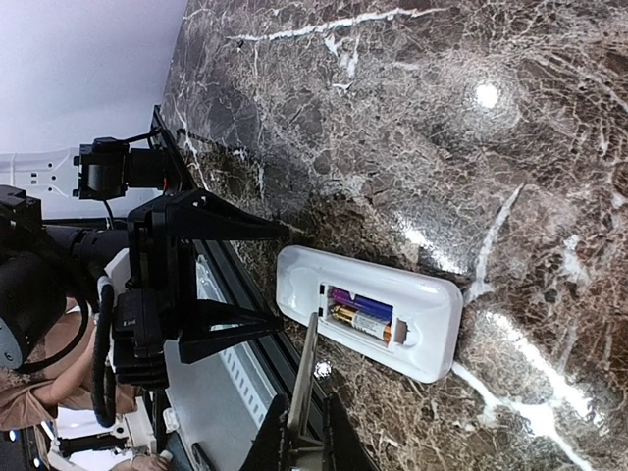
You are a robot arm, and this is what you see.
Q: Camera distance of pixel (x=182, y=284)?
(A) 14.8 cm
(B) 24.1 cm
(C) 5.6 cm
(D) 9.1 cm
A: (B) 24.1 cm
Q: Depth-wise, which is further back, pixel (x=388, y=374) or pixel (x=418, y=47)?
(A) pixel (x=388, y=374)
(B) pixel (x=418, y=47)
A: (A) pixel (x=388, y=374)
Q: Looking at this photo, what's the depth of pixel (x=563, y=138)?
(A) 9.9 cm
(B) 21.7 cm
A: (A) 9.9 cm
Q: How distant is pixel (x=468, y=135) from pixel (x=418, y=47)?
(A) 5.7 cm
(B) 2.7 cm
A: (A) 5.7 cm
